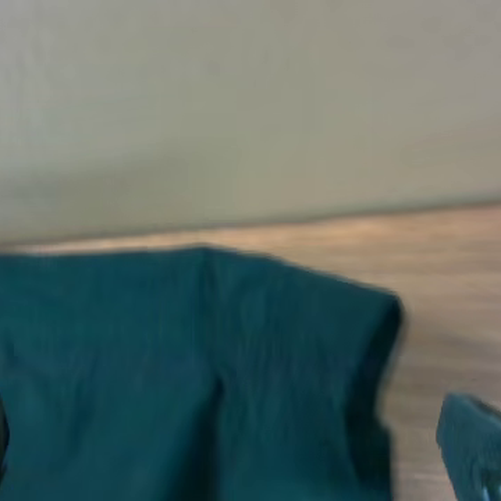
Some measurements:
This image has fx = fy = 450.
(1) Is the dark green garment at (183,363) positioned to the left or right of the gripper in this frame? Tell me briefly.
Solution: Pretty sure it's left.
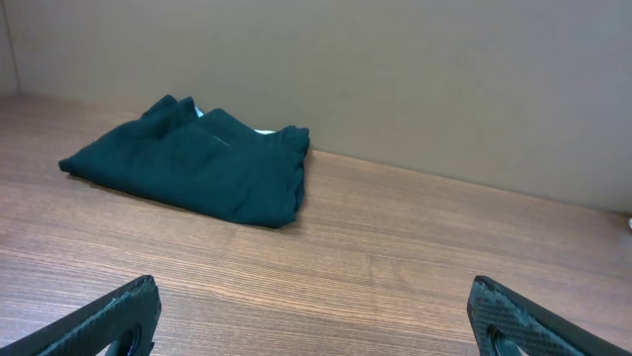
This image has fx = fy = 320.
(2) Is the dark green garment at (196,163) positioned to the left or right of the gripper in this frame? Tell me briefly.
Solution: Pretty sure it's left.
